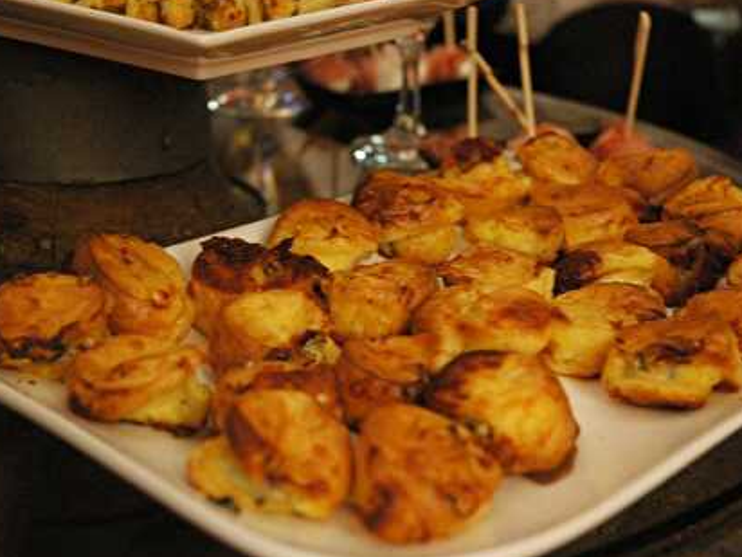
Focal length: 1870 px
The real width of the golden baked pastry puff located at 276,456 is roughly 5 cm.
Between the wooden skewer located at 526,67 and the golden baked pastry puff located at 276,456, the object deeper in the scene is the wooden skewer.
